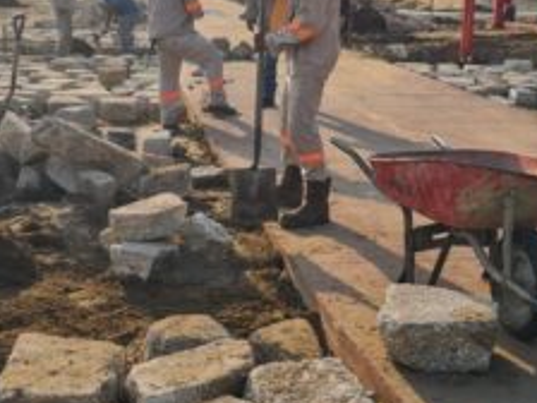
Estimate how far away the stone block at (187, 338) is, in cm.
374.6
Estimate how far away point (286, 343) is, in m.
3.795
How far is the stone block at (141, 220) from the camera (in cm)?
477.7
